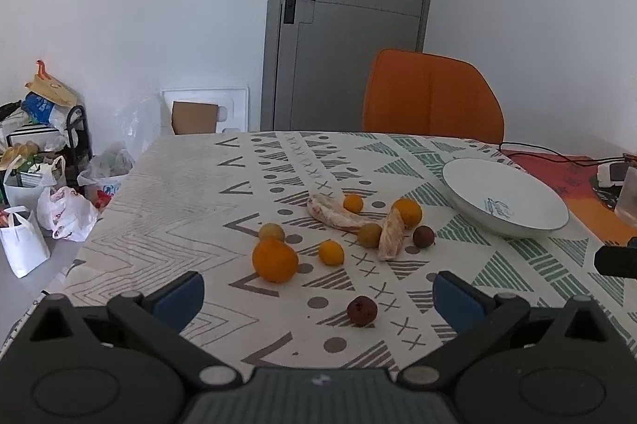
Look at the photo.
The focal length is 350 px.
Query: Can the hand, opened 2 centimetres, get around the small orange fruit at pixel x=275, y=262?
Result: no
Query: Give me the depth of the small orange fruit at pixel x=275, y=262. Roughly is fine.
Result: 30 centimetres
Query: need distance the small orange fruit at pixel x=275, y=262 to the pale peeled fruit segment at pixel x=392, y=237
Roughly is fine.
Result: 13 centimetres
